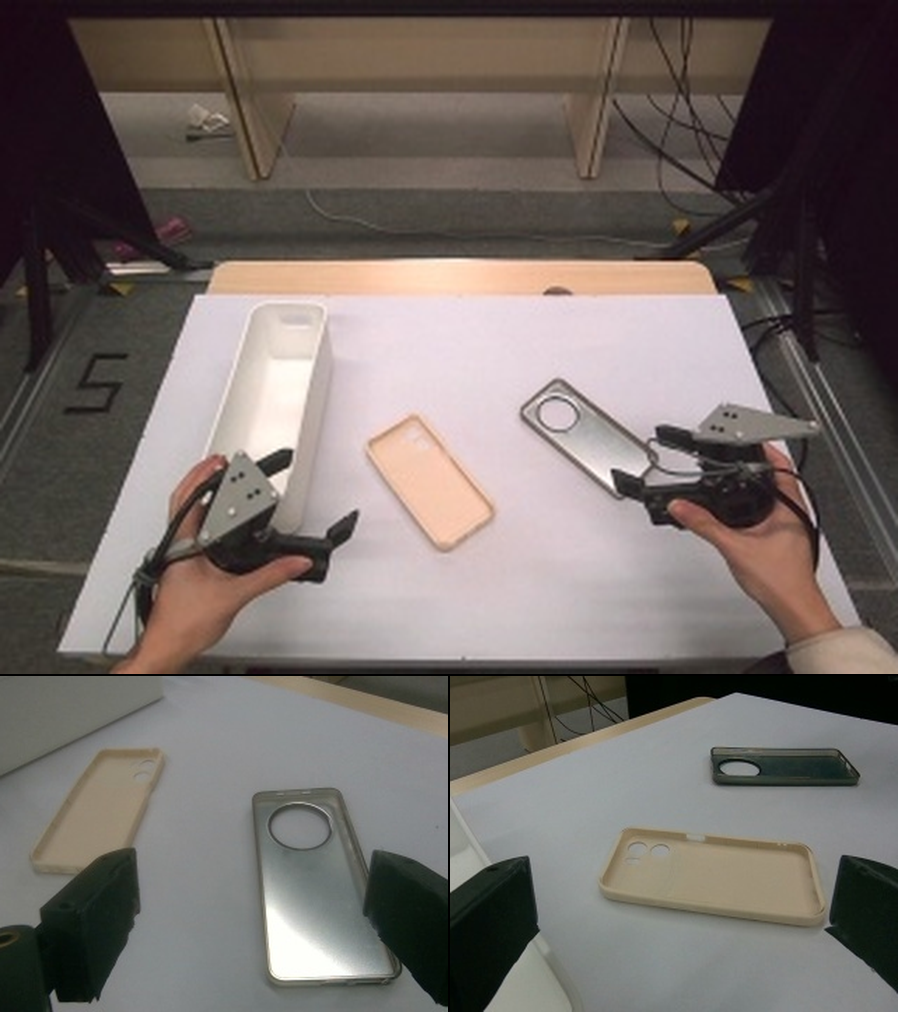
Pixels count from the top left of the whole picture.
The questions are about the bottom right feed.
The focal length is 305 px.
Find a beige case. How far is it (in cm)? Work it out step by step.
Position in the image: (716, 876)
Opposite edges: (607, 863), (820, 886)
Size in the image = sqrt((820 - 607)^2 + (886 - 863)^2) = 214 px
True size: about 17.4 cm
Depth = focal length * true size / size in the image = 305 * 17.4 / 214 = 24.8 cm
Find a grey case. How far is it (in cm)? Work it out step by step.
Position in the image: (785, 764)
Opposite edges: (712, 766), (852, 766)
Size in the image = 852 - 712 = 140 px
True size: about 17.2 cm
Depth = focal length * true size / size in the image = 305 * 17.2 / 140 = 37.5 cm
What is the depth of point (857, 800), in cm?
33.2
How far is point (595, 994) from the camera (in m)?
0.183
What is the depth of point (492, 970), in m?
0.069
